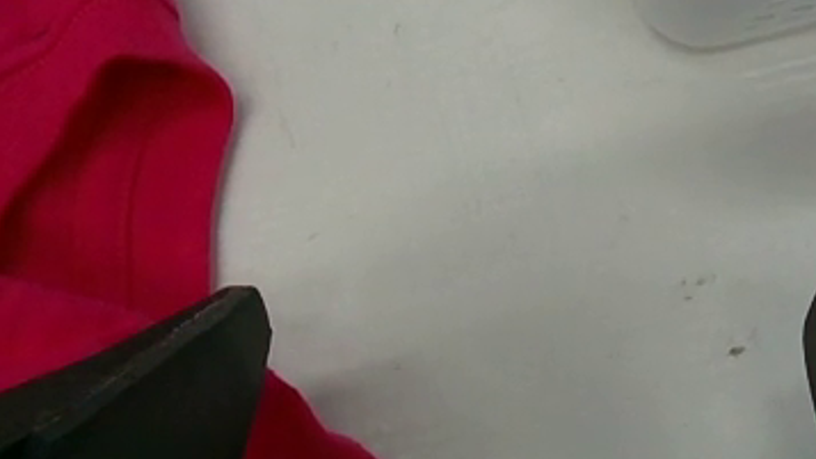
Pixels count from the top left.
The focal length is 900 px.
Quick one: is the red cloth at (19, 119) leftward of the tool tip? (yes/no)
Yes
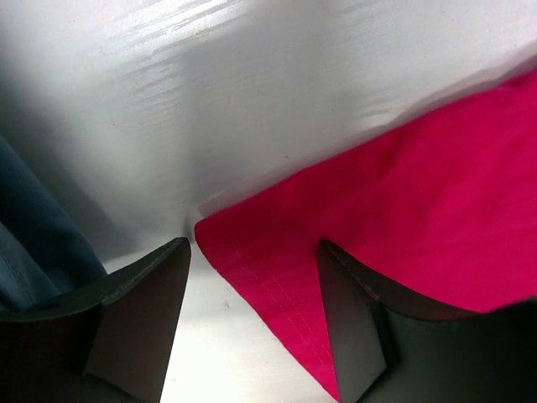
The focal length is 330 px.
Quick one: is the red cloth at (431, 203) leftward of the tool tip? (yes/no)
No
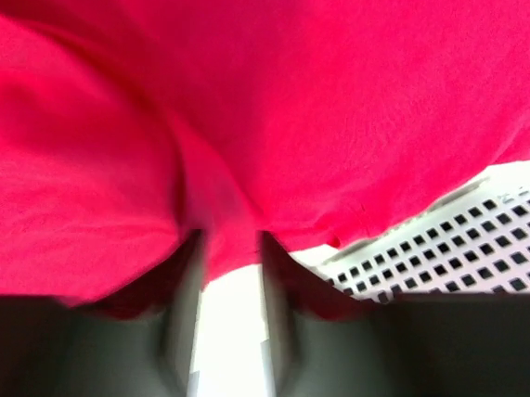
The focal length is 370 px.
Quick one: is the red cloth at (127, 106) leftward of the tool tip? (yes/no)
Yes
